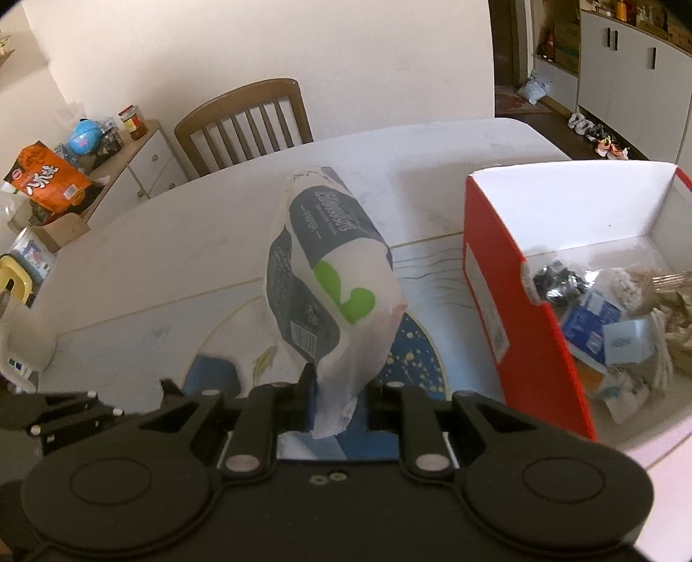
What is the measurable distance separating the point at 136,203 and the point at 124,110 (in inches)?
15.35

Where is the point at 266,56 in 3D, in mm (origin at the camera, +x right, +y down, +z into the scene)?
(-240, -764, 784)

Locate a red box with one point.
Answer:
(497, 294)

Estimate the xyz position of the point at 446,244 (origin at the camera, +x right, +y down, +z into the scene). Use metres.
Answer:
(0.105, -0.056, 0.312)

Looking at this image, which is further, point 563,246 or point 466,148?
point 466,148

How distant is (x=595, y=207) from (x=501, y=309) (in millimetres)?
163

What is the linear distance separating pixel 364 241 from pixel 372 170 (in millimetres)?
347

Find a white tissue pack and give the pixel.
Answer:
[328,281]

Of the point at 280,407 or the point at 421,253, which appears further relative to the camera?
the point at 421,253

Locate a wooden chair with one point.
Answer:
[240,100]

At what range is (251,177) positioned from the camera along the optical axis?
473 mm

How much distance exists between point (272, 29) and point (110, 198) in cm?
69.1

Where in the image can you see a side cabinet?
(129, 159)

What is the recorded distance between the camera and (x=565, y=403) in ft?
0.402

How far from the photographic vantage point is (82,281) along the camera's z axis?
450 mm

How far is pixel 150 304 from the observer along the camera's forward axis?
0.361 metres

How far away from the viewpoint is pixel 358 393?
10.9 centimetres

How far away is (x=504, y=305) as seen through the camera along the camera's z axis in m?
0.197

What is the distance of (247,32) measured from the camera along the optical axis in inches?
27.79

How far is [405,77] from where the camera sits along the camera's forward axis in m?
0.883

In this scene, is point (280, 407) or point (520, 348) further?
point (520, 348)
